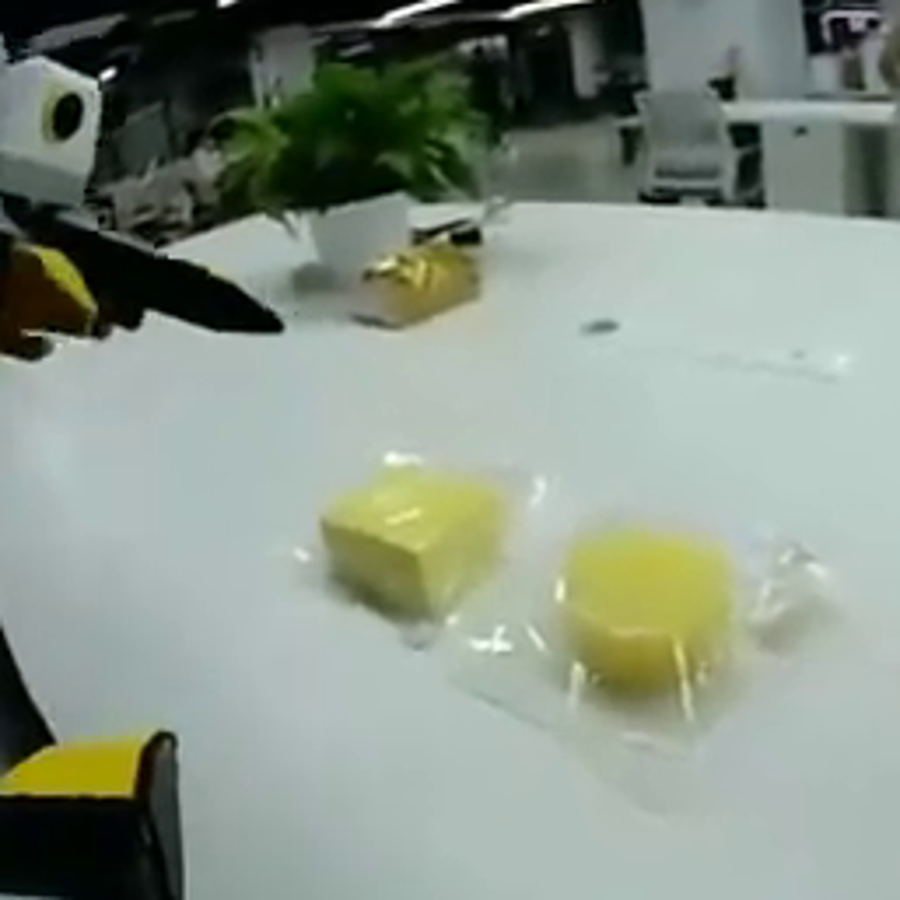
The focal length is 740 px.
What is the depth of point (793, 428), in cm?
52.5
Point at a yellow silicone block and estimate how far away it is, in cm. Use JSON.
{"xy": [418, 534], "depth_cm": 39.4}
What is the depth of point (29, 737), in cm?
31.4
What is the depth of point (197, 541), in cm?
49.1
